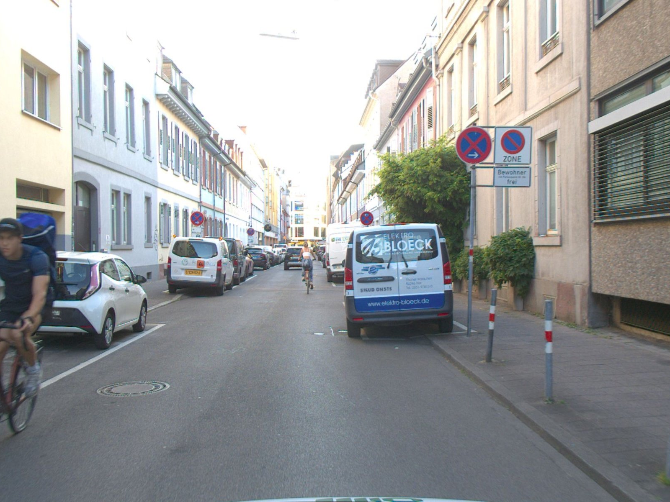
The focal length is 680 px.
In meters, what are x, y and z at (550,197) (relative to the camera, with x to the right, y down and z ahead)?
(4.45, -1.06, 13.99)

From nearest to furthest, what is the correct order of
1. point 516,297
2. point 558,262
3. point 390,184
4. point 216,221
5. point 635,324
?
point 635,324 → point 558,262 → point 516,297 → point 390,184 → point 216,221

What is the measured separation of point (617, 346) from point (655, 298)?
81 centimetres

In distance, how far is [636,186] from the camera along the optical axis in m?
9.70

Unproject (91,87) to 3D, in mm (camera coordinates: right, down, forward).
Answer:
(-7572, -4864, 21029)

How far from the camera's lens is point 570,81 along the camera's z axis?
1243cm

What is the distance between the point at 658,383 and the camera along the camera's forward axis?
23.4 ft

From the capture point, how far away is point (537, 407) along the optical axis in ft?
20.8

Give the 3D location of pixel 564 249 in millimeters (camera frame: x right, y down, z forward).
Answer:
(4312, -20, 12735)

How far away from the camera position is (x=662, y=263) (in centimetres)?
914

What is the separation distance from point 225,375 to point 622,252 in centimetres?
627

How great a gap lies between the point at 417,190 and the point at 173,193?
1737 cm

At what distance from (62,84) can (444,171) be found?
10.8m

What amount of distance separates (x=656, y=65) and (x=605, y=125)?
144 centimetres

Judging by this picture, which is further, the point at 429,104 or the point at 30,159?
the point at 429,104

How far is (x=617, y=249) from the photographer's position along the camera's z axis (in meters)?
10.6

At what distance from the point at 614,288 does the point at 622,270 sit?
1.21 ft

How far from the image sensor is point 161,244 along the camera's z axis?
30.7m

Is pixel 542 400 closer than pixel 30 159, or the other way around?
pixel 542 400

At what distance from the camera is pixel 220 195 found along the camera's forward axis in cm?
5121

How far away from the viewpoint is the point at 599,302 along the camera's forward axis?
36.3ft

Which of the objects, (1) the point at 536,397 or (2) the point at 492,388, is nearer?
(1) the point at 536,397

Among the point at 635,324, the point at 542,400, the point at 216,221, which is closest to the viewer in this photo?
the point at 542,400
